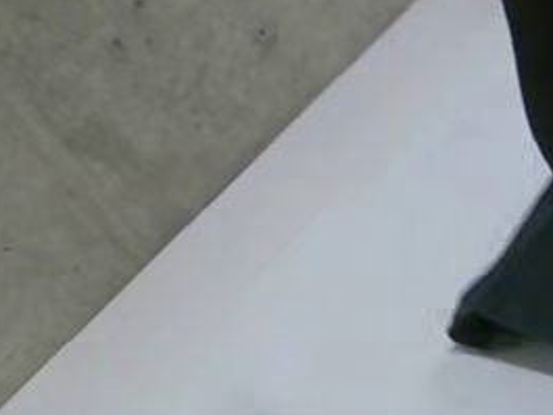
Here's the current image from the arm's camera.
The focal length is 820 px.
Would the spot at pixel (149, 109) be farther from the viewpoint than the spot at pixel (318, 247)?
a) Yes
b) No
a

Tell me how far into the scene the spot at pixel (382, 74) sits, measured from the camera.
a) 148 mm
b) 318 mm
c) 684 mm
c

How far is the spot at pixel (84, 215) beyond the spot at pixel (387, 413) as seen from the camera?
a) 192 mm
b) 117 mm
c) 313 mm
c

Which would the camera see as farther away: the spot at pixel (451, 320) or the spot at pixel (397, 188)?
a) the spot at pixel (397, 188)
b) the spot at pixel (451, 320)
a

